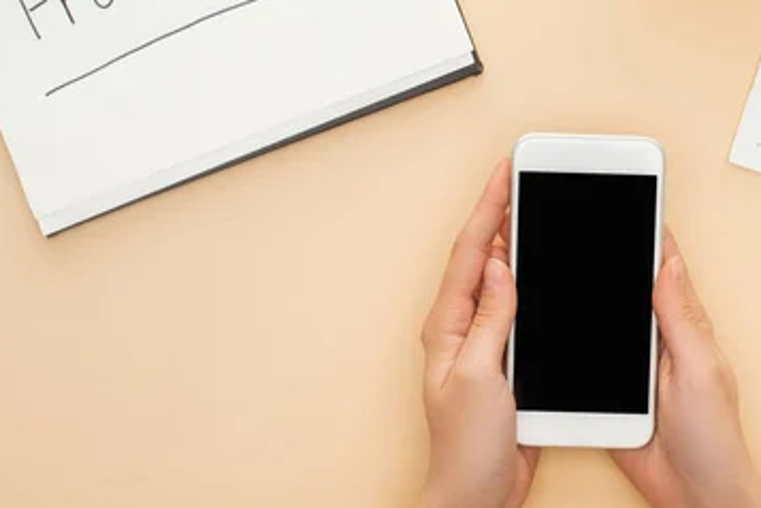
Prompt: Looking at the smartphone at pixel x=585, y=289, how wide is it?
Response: about 5.9 centimeters

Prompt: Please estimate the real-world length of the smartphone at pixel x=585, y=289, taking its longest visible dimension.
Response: about 13.8 centimeters

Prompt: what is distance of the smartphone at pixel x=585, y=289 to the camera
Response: about 59.4 centimeters

